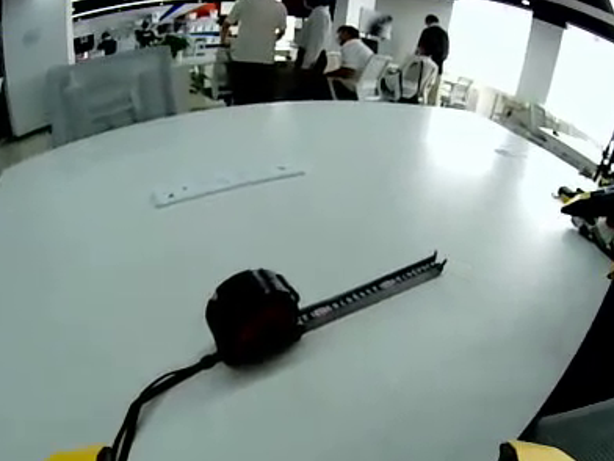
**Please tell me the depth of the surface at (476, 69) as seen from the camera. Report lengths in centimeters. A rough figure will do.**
Depth: 386cm.

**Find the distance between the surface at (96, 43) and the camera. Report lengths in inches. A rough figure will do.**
I'd estimate 137in.

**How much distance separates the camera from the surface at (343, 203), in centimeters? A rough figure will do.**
It's roughly 56cm from the lens.

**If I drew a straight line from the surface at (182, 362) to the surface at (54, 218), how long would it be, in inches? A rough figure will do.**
Around 17in, point to point.

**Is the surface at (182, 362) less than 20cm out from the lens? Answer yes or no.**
No

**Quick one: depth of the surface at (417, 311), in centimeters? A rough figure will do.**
Looks like 37cm.

